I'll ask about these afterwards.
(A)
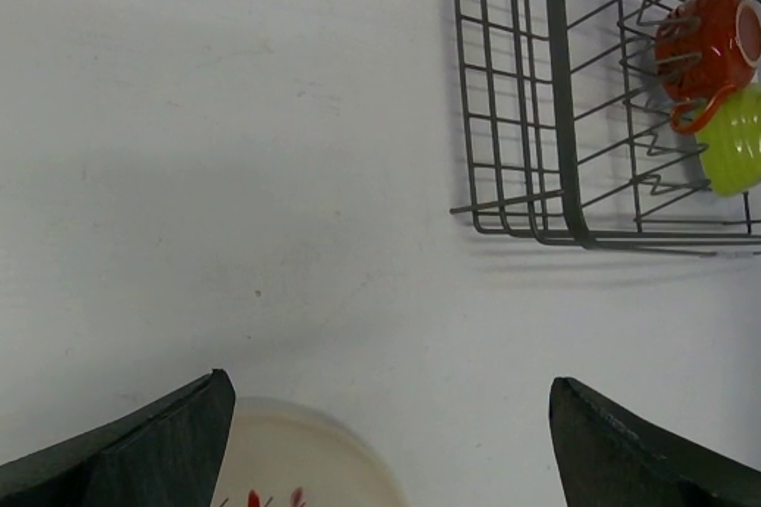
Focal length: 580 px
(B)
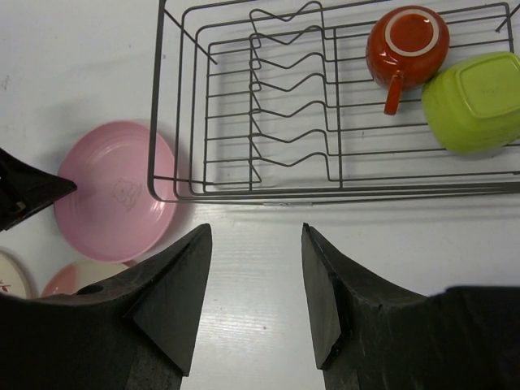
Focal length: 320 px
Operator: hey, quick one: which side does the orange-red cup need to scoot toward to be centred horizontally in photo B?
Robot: left
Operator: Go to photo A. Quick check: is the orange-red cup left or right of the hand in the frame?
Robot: right
